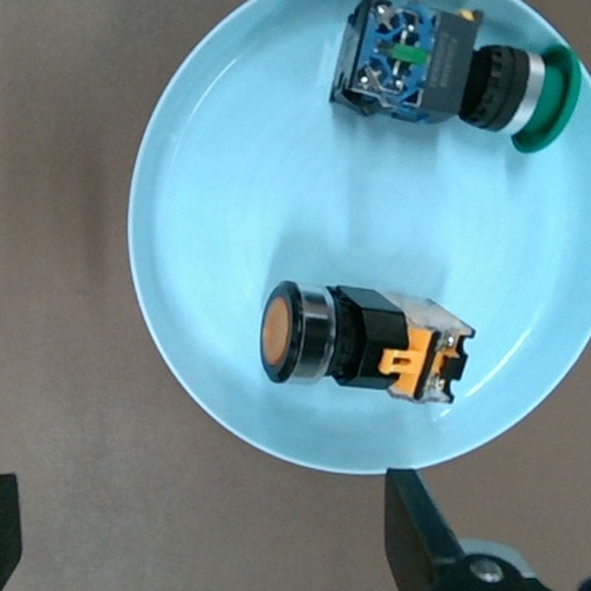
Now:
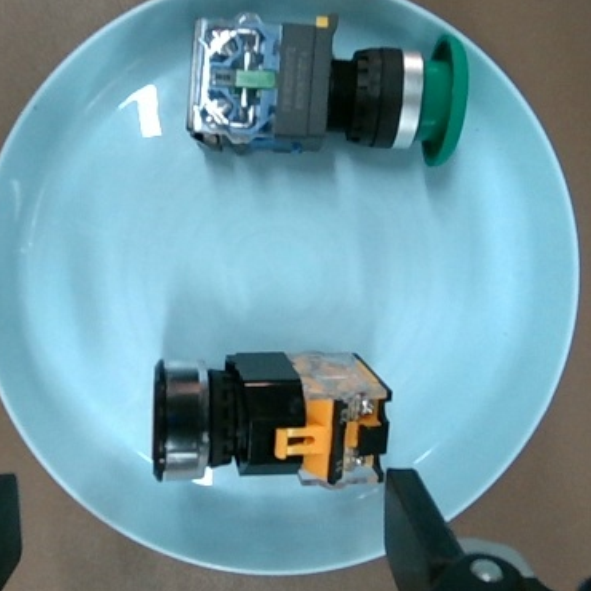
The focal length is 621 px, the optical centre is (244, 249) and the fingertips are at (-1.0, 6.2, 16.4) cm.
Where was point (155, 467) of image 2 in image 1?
[282, 369]
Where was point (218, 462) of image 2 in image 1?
[330, 371]
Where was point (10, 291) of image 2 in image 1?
[149, 207]
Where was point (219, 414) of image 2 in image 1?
[340, 332]
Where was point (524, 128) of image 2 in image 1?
out of view
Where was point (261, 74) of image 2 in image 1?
[415, 50]
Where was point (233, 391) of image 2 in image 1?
[349, 315]
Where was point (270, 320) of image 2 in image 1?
[363, 261]
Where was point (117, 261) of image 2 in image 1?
[241, 192]
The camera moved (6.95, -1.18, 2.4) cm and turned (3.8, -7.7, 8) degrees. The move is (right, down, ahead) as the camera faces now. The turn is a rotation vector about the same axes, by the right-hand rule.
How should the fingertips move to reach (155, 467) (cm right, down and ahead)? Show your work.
In image 1: (282, 369)
Lens distortion: small
With the camera's turn undone = (282, 369) rotated by (-3.8, 7.7, -8) degrees = (388, 402)
Disparity in x = 388 - 155 = 233 px
Pixels from centre = 388 - 244 = 144 px
Depth = (focal length * move right - pixels from centre * move ahead) / disparity = (621 * 6.95 - 144 * 2.4) / 233 = (4315.95 - 345.6) / 233 = 3970.35 / 233 = 17.0 cm
Right of the camera = (x - centre x) * depth / focal length = (155 - 244) * 17.0 / 621 = -2.4 cm
Down from the camera = (y - centre y) * depth / focal length = (467 - 249) * 17.0 / 621 = 6.0 cm
Offset = (right, down, depth) - fingertips = (-2.4, 6.0, 17.0) - (-1.0, 6.2, 16.4) = (-1.4, -0.2, 0.6) cm
Would closing now pinch that exact spot? maybe
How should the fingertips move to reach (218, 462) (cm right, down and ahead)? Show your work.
In image 1: (330, 371)
Lens distortion: small
With the camera's turn undone = (330, 371) rotated by (-3.8, 7.7, -8) degrees = (439, 399)
Disparity in x = 439 - 218 = 221 px
Pixels from centre = 439 - 244 = 195 px
Depth = (focal length * move right - pixels from centre * move ahead) / disparity = (621 * 6.95 - 195 * 2.4) / 221 = (4315.95 - 468) / 221 = 3847.95 / 221 = 17.4 cm
Right of the camera = (x - centre x) * depth / focal length = (218 - 244) * 17.4 / 621 = -0.7 cm
Down from the camera = (y - centre y) * depth / focal length = (462 - 249) * 17.4 / 621 = 6.0 cm
Offset = (right, down, depth) - fingertips = (-0.7, 6.0, 17.4) - (-1.0, 6.2, 16.4) = (0.3, -0.2, 1.0) cm
Would closing now pinch that exact spot? maybe
